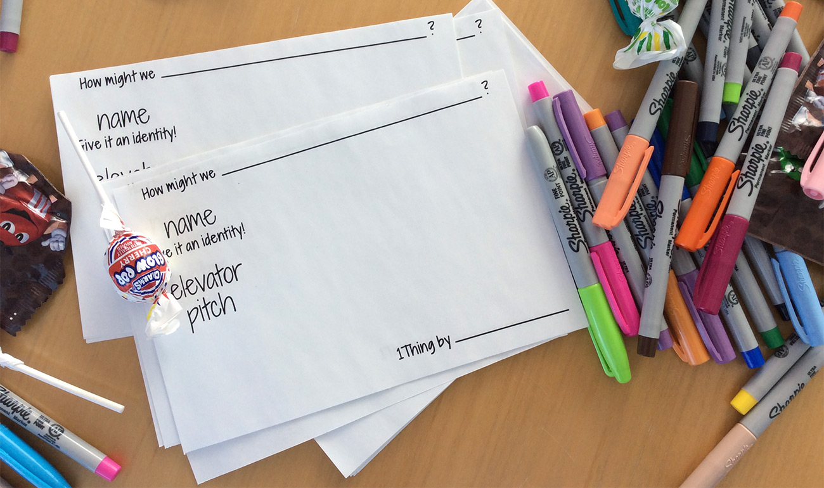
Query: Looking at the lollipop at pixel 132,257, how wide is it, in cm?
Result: Around 2.6 centimetres.
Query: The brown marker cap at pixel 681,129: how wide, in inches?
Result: Around 0.5 inches.
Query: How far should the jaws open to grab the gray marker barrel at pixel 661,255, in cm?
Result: Around 1.0 centimetres.
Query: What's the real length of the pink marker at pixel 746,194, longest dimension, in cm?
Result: Around 13.4 centimetres.
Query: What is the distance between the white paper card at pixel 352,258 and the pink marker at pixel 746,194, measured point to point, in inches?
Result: Around 7.7 inches.
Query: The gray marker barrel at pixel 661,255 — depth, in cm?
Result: Around 28.6 centimetres.
